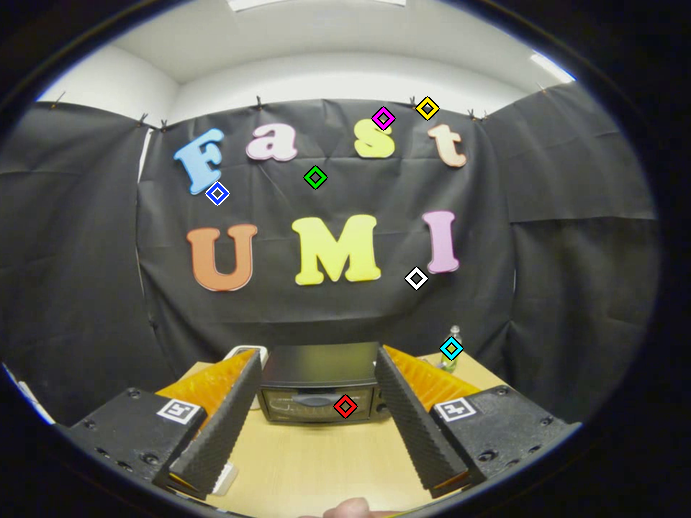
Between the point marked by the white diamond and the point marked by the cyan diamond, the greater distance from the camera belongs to the point marked by the white diamond.
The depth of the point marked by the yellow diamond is 108.3 cm.
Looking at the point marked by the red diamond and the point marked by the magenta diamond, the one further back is the point marked by the magenta diamond.
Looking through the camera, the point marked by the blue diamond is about 91.3 cm away.
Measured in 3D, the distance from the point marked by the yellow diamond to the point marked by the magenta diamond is 35.3 cm.
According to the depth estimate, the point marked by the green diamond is 97.8 cm from the camera.
